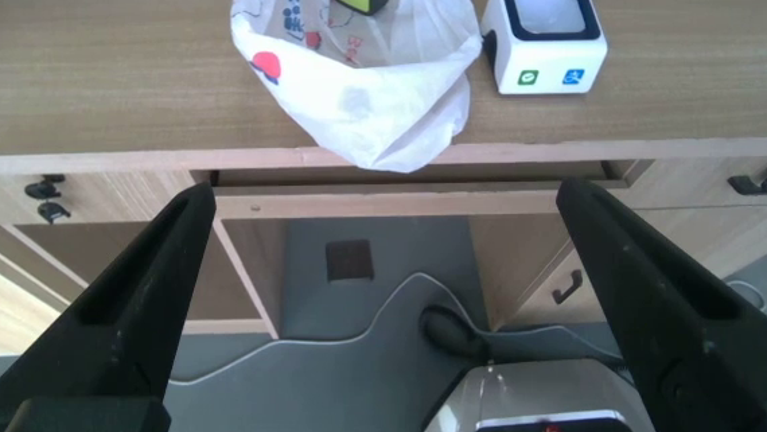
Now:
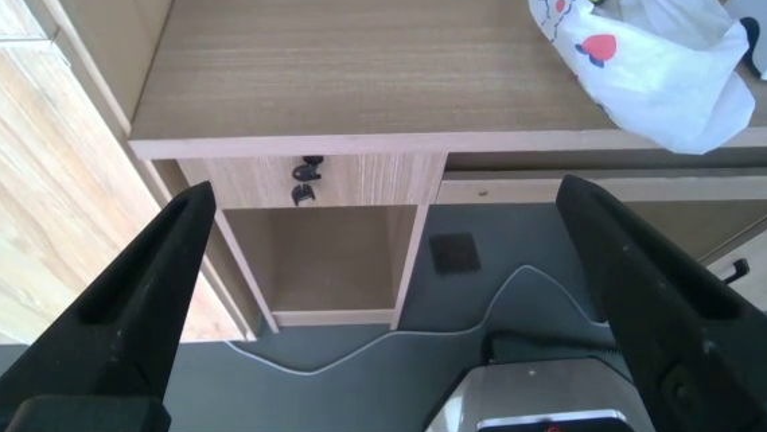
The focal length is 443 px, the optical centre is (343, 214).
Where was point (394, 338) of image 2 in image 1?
[279, 347]
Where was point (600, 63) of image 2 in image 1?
[275, 81]
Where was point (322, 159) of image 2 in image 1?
[63, 177]
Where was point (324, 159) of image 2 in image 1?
[66, 177]
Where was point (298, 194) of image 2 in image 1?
[44, 212]
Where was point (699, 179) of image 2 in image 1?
[475, 193]
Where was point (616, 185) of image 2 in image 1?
[390, 199]
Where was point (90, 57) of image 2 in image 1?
out of view
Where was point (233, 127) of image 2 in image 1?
out of view
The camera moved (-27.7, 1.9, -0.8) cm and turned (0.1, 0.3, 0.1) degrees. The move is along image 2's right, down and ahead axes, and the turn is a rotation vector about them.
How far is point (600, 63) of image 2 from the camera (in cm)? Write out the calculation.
In image 1: (275, 81)
Lens distortion: small
With the camera's turn undone = (275, 81) rotated by (-0.1, -0.3, -0.1) degrees = (272, 82)
Parallax in x = 272 - 600 = -328 px
Pixels from centre = 272 - 343 = -71 px
Depth = (focal length × move right - pixels from centre × move ahead) / parallax = (443 × (-27.7) - (-71) × (-0.8)) / (-328) = (-12271.1 - 56.8) / (-328) = -12327.9 / (-328) = 37.6 cm
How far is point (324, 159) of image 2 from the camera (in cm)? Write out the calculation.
In image 1: (66, 177)
Lens distortion: small
With the camera's turn undone = (66, 177) rotated by (-0.1, -0.3, -0.1) degrees = (63, 178)
Parallax in x = 63 - 324 = -261 px
Pixels from centre = 63 - 343 = -280 px
Depth = (focal length × move right - pixels from centre × move ahead) / parallax = (443 × (-27.7) - (-280) × (-0.8)) / (-261) = (-12271.1 - 224) / (-261) = -12495.1 / (-261) = 47.9 cm
